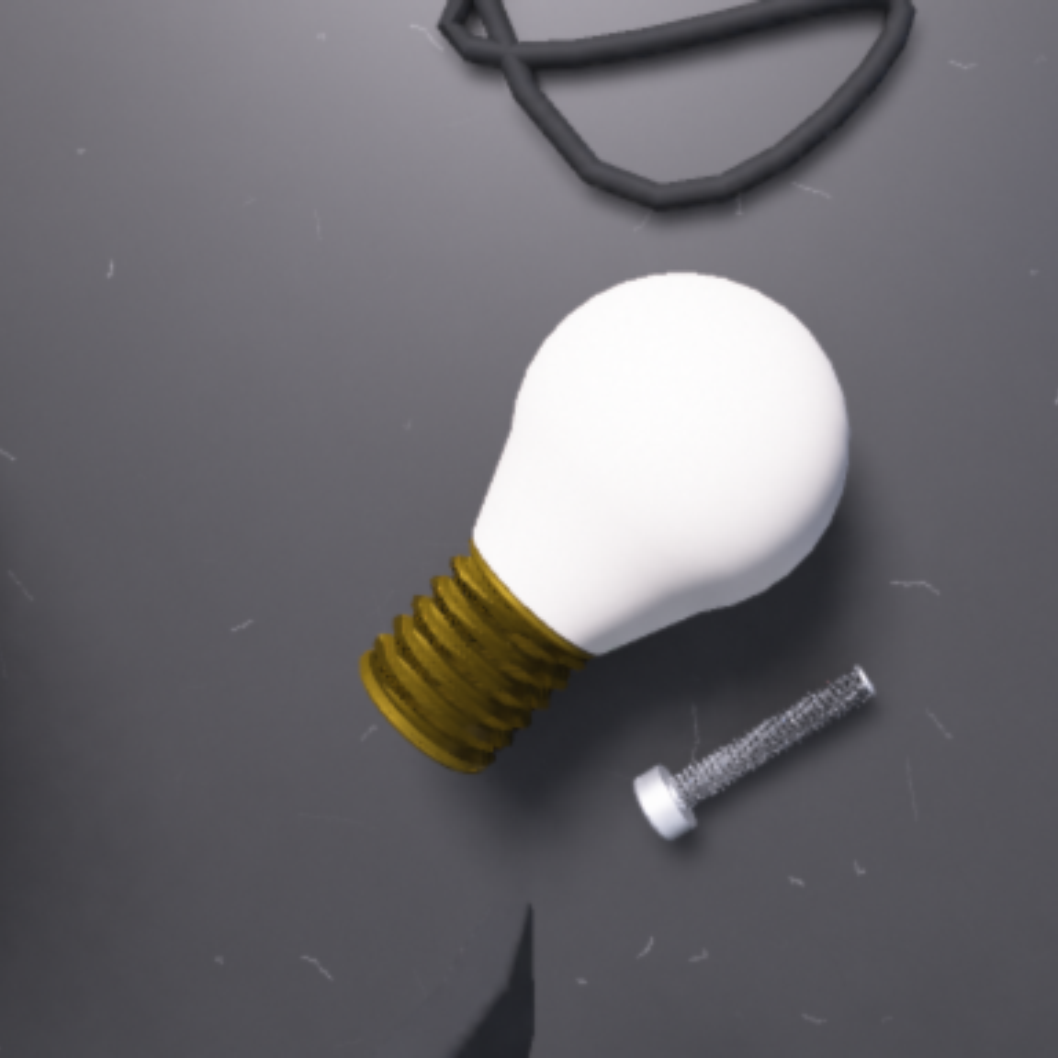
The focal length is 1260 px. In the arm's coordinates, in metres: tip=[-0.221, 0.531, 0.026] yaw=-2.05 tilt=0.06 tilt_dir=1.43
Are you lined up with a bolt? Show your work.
Bolt: at (742, 756)
Where the gripper would land: (825, 789)
Offset right in the image ≈ -0.013 m
Offset up in the image ≈ 0.008 m
Image right, in the arm's axes = (cos(yaw), sin(yaw)) = (cos(-2.05), sin(-2.05)) = (-0.461, -0.887)
Image up, in the arm's axes = (-sin(yaw), cos(yaw)) = (0.887, -0.461)
Move = offset right · image right + offset up · image up = -0.013 · (-0.461, -0.887) + 0.008 · (0.887, -0.461) = (0.013, 0.008) m
Target = tip + move = (-0.221, 0.531) + (0.013, 0.008) = (-0.208, 0.539) m
Distance to move = √(0.013² + 0.008²) = 0.015 m
Lined up (within 0.02 m)? 0.015 < 0.02, so yes
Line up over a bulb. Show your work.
Bulb: at (621, 505)
Where the gripper would land: (825, 789)
Offset right in the image ≈ -0.029 m
Offset up in the image ≈ 0.051 m
Image right, in the arm's axes = (cos(yaw), sin(yaw)) = (cos(-2.05), sin(-2.05)) = (-0.461, -0.887)
Image up, in the arm's axes = (-sin(yaw), cos(yaw)) = (0.887, -0.461)
Move = offset right · image right + offset up · image up = -0.029 · (-0.461, -0.887) + 0.051 · (0.887, -0.461) = (0.059, 0.002) m
Target = tip + move = (-0.221, 0.531) + (0.059, 0.002) = (-0.162, 0.533) m
Distance to move = √(0.059² + 0.002²) = 0.059 m
Lined up to begin with (within 0.02 m)? 0.059 ≥ 0.02, so no
